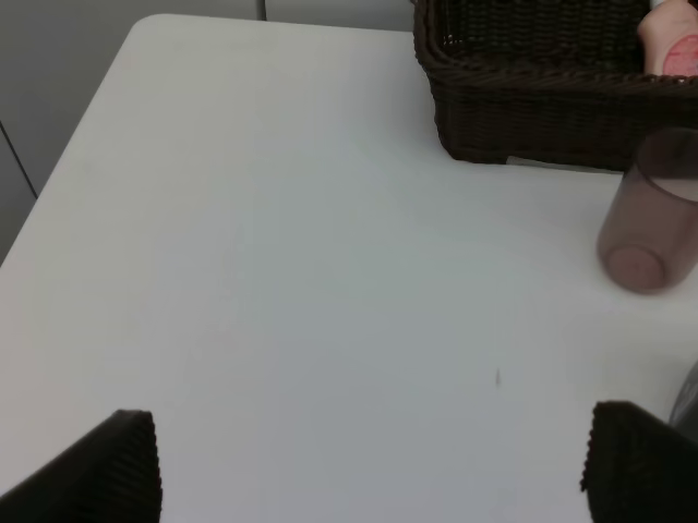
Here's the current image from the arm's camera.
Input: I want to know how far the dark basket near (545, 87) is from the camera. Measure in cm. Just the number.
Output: 44.9
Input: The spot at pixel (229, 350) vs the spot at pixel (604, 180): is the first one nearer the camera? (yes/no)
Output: yes
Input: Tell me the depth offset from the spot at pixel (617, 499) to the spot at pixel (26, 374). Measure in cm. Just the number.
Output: 29.8
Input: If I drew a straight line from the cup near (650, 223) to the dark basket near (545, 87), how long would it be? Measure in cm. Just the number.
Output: 11.5
